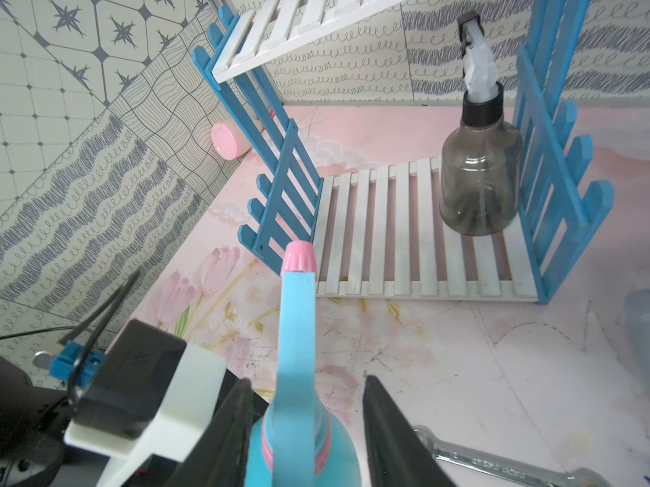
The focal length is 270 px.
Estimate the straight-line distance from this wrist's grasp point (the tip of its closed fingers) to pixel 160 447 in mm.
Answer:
60

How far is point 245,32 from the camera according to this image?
27.5cm

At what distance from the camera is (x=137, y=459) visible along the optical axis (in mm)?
104

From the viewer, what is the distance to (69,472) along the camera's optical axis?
13.7 centimetres

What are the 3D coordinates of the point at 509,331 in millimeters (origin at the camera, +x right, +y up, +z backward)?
(196, -88, -311)

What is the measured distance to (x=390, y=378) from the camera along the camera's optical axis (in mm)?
329

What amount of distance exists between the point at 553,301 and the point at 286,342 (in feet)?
1.10

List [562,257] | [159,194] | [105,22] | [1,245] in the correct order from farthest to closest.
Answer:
[159,194] → [105,22] → [1,245] → [562,257]

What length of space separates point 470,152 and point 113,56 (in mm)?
609

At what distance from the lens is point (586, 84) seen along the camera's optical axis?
1.357 feet

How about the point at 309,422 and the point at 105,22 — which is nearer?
the point at 309,422

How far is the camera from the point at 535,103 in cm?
26.3

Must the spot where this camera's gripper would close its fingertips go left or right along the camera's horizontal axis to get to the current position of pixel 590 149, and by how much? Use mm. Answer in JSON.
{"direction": "right", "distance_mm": 187}

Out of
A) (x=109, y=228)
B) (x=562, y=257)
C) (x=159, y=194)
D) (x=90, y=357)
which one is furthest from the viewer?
(x=159, y=194)

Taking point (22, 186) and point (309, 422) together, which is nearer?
point (309, 422)

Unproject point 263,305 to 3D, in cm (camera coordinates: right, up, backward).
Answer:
(-10.3, -9.4, -44.4)

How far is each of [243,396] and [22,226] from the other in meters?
0.60

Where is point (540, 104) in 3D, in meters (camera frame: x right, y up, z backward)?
(0.190, 0.116, -0.256)

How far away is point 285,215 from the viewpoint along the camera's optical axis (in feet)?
1.25

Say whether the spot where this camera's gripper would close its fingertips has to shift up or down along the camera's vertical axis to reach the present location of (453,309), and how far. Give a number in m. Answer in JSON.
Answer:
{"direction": "down", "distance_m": 0.025}

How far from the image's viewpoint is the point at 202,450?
0.06 meters

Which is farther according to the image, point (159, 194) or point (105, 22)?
point (159, 194)

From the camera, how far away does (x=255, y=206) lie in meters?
0.32

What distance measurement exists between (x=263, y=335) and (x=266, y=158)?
0.25 metres

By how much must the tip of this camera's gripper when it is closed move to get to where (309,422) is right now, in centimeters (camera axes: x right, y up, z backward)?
(0.2, 0.1, 1.6)

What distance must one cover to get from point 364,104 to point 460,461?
1.955 ft

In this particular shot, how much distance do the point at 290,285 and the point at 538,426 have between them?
0.30m
